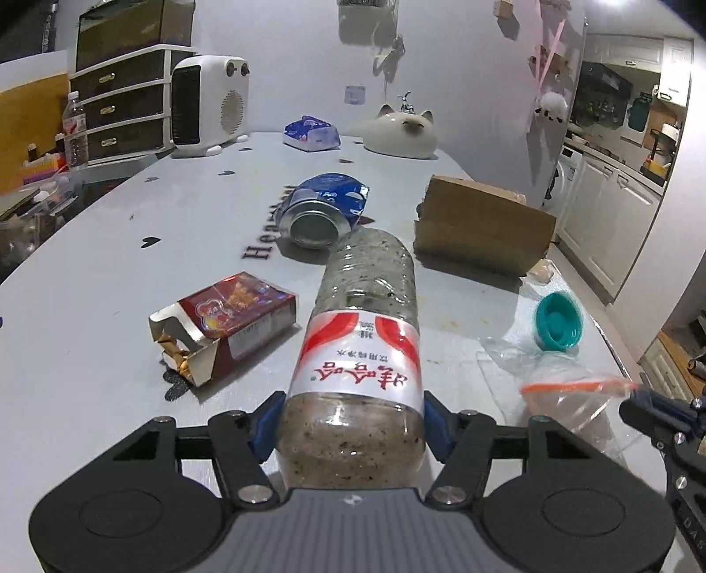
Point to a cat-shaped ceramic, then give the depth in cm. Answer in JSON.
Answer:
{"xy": [404, 135], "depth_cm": 64.1}

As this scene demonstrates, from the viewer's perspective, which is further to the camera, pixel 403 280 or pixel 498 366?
pixel 498 366

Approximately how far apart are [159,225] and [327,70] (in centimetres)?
69.0

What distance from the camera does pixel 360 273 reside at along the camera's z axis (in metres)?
0.173

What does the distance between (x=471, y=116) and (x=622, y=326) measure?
63.36 inches

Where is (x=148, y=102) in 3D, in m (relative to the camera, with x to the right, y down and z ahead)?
(-0.490, -0.528, 0.539)

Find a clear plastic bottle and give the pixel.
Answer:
[362, 353]

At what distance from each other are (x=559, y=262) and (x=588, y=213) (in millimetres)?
455

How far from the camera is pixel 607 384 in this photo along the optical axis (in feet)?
0.415

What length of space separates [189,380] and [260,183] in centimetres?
37.8

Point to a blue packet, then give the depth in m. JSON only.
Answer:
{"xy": [311, 132], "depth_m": 0.613}

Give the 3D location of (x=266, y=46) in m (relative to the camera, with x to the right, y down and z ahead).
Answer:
(-0.236, -0.751, 0.639)

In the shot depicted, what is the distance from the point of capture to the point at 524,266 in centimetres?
30.1

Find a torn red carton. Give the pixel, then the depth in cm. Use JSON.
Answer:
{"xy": [225, 322], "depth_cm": 18.9}

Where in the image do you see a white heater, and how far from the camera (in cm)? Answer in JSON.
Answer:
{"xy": [208, 110], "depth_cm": 52.5}

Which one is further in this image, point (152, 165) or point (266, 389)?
point (152, 165)

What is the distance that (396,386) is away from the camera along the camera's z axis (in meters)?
0.120

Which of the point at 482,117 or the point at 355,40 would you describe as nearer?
the point at 355,40

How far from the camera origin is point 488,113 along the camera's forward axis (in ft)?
2.475

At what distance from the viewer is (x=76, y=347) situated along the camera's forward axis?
187mm

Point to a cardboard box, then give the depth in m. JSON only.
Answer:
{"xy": [481, 229], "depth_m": 0.284}

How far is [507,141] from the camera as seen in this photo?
80.4 centimetres

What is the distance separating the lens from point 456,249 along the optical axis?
0.313m
